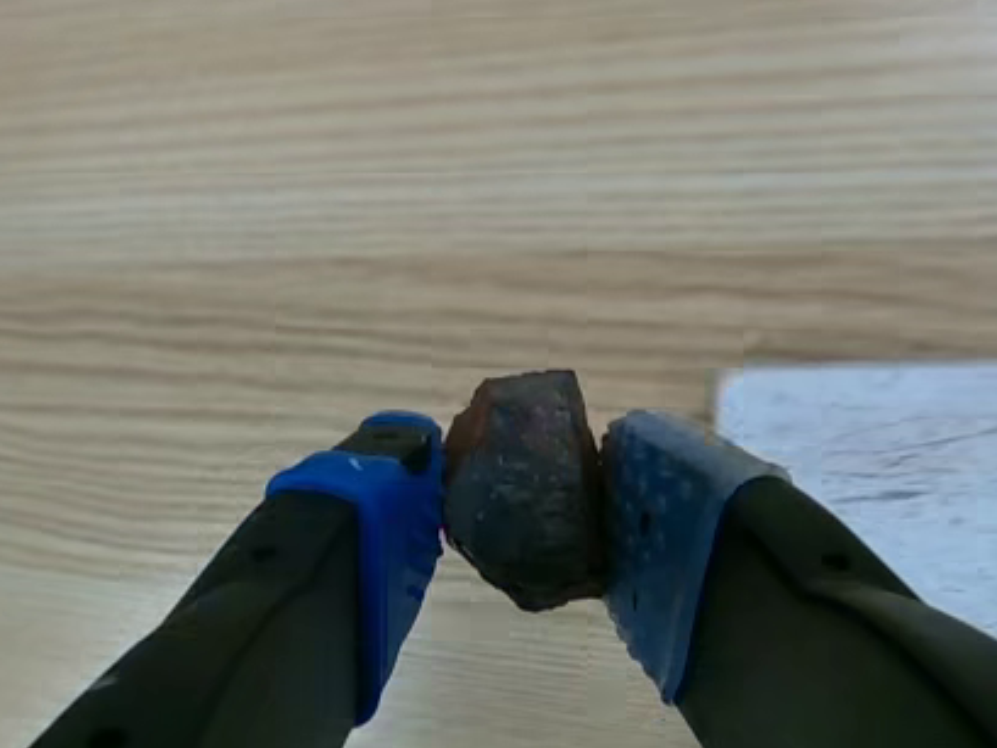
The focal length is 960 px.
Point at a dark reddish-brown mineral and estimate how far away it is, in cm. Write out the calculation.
Location: (525, 483)
Endpoints: (524, 376), (524, 607)
Size in pixels = 607 - 376 = 231 px
True size: about 3.3 cm
Depth = focal length * true size / size in pixels = 960 * 3.3 / 231 = 13.7 cm
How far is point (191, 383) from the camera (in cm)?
23.7
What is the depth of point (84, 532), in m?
0.255
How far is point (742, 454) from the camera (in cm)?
12.0
